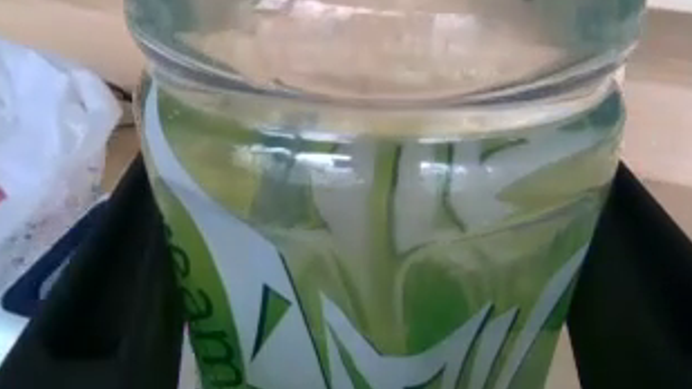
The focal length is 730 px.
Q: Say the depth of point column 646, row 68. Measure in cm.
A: 54.5
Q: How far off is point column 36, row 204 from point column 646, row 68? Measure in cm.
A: 43.1
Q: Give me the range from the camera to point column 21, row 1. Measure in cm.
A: 72.2
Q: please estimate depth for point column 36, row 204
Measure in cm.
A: 43.2
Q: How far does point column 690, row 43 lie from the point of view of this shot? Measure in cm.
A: 52.4
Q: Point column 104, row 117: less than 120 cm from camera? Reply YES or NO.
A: YES
